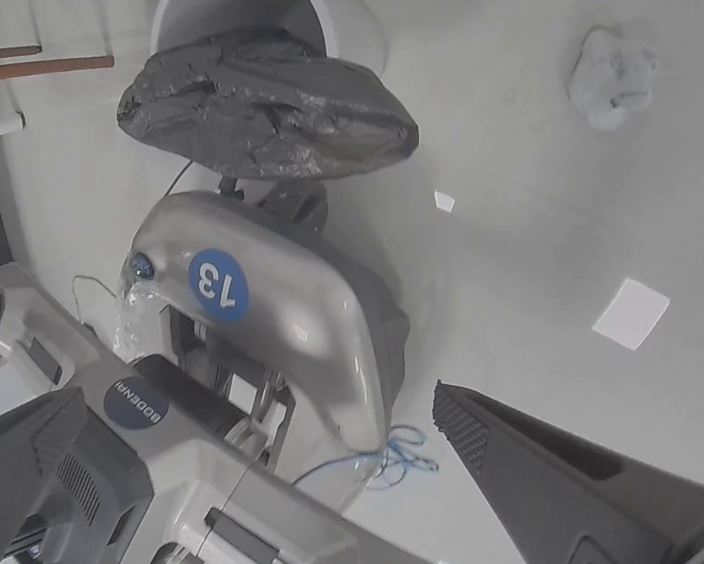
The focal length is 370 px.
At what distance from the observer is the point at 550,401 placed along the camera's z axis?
0.655 metres

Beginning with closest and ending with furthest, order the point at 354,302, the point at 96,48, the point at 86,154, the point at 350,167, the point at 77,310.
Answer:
the point at 350,167
the point at 354,302
the point at 96,48
the point at 86,154
the point at 77,310

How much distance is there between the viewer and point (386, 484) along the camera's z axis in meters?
0.936

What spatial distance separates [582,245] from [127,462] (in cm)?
61.4

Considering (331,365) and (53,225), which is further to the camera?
(53,225)

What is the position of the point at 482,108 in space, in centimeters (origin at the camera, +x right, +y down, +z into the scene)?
(18.2, -21.8, 46.2)

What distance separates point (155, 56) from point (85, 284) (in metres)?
1.138

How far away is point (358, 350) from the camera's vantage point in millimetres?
451

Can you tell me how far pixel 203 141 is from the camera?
0.326m

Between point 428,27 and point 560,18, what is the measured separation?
167 millimetres

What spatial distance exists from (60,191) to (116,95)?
1.638ft

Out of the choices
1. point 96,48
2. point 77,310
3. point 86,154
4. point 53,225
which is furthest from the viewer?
point 77,310

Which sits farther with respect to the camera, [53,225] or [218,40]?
[53,225]

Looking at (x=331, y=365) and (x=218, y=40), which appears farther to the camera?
(x=331, y=365)

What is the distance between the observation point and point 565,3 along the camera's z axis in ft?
1.174

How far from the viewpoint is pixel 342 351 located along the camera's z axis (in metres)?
0.447

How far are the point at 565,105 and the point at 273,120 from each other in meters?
0.377

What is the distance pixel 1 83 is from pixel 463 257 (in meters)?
1.486

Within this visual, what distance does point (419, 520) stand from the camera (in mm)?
968

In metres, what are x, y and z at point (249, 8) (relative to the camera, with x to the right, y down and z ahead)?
(-0.106, -0.318, 0.351)

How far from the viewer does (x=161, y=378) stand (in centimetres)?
49.3

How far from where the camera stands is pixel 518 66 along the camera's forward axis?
41.8 centimetres

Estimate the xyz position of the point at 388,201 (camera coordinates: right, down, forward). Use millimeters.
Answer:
(58, -121, 577)
